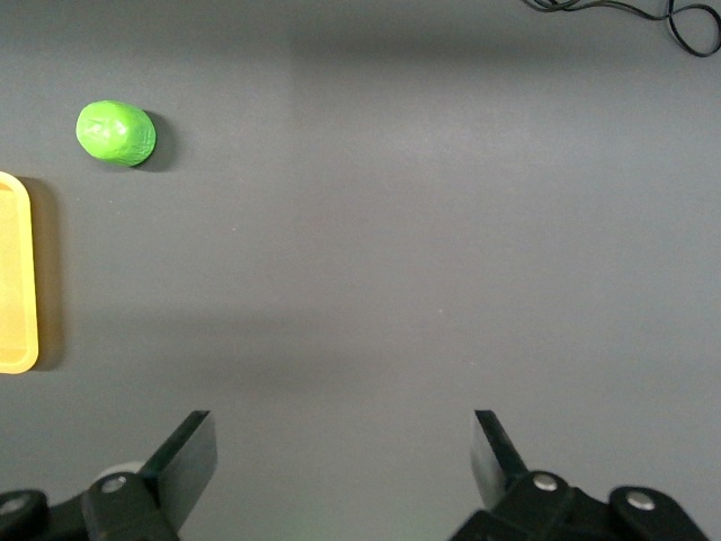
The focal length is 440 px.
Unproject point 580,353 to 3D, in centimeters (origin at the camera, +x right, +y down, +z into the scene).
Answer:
(29.4, 11.0, 58.6)

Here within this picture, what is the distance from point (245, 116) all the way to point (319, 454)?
468mm

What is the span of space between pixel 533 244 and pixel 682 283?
0.675 feet

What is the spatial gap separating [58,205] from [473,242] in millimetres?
544

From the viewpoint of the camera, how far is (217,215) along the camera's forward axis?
56.4cm

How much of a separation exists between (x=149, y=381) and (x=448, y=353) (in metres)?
0.417

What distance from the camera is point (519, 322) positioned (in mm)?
580

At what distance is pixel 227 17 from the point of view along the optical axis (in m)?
0.523

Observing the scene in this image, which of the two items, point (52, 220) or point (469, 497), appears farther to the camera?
point (469, 497)

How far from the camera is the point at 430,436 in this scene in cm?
61.1

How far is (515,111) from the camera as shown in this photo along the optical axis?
21.04 inches

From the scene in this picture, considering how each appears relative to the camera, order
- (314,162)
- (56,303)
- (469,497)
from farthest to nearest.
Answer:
(469,497) > (56,303) > (314,162)

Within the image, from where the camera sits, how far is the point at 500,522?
3.39 inches

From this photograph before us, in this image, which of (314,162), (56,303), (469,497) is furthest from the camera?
(469,497)

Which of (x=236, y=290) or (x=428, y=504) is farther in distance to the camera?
(x=428, y=504)

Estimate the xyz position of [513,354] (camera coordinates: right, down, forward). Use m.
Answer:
(0.202, 0.111, 0.588)

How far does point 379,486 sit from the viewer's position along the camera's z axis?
62.6cm

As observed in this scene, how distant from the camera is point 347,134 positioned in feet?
1.782

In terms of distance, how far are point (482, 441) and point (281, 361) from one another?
492mm

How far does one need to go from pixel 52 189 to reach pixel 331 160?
367 millimetres

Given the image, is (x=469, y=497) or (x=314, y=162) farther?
(x=469, y=497)

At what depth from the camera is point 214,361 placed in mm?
598

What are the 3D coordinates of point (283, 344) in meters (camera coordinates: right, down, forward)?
(-0.109, 0.098, 0.592)
